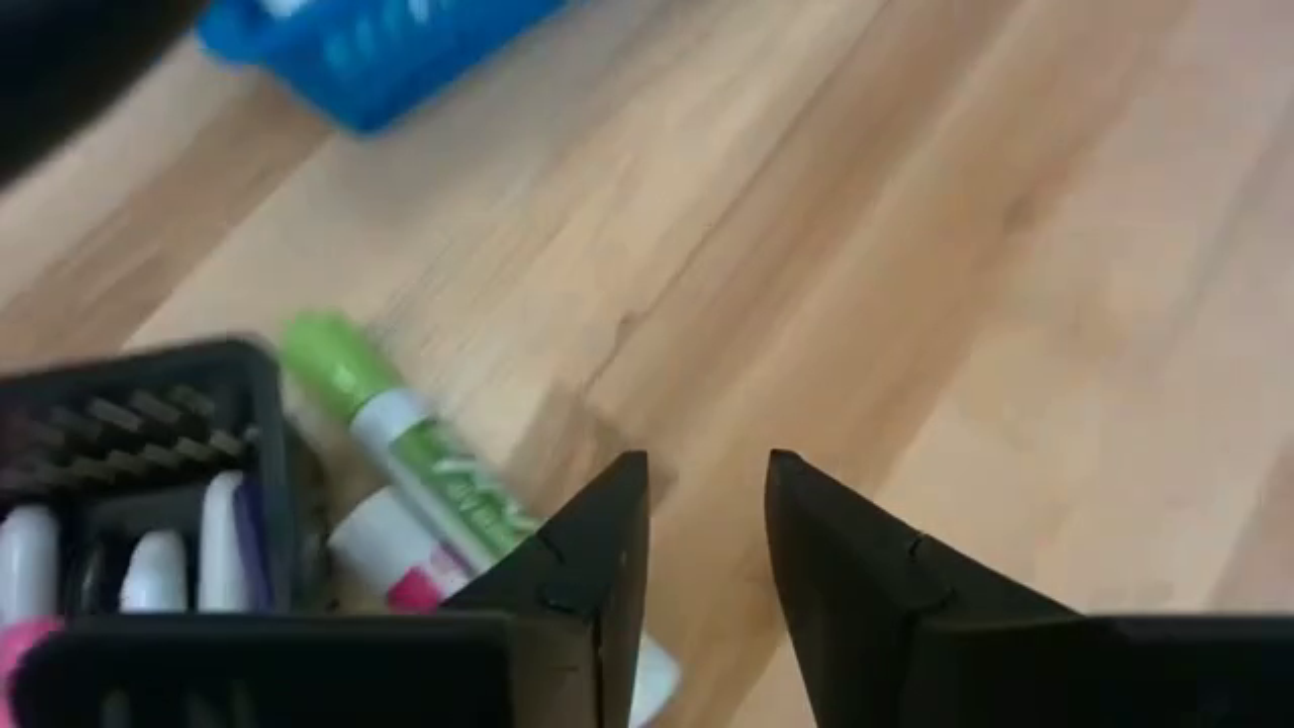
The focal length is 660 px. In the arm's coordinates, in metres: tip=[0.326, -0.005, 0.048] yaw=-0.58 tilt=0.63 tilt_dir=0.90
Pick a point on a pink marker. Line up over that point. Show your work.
Pink marker: at (389, 549)
Going straight down, the gripper lands at: (676, 508)
Offset right in the picture ≈ -0.068 m
Offset up in the picture ≈ -0.010 m
Picture right, in the arm's axes = (cos(yaw), sin(yaw)) = (cos(-0.58), sin(-0.58)) = (0.836, -0.548)
Picture up, in the arm's axes = (-sin(yaw), cos(yaw)) = (0.548, 0.836)
Move = offset right × picture right + offset up × picture up = -0.068 × (0.836, -0.548) + (-0.010) × (0.548, 0.836) = (-0.062, 0.029) m
New position = tip + move = (0.326, -0.005) + (-0.062, 0.029) = (0.264, 0.024) m
Length of the move = √((-0.062)² + 0.029²) = 0.068 m
Lined up before the move (within 0.02 m)? 0.068 ≥ 0.02, so no
